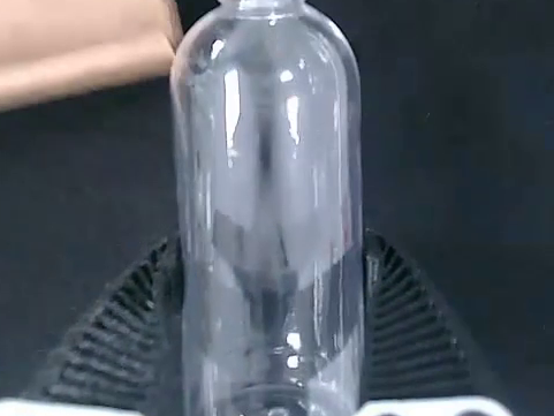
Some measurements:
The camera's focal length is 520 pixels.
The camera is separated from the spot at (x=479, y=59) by 22 cm.
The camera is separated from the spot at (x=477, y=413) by 8 cm.
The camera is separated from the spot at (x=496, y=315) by 24 cm.
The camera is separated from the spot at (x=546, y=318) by 24 cm.
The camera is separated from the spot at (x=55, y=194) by 23 cm.
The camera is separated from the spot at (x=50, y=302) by 23 cm.
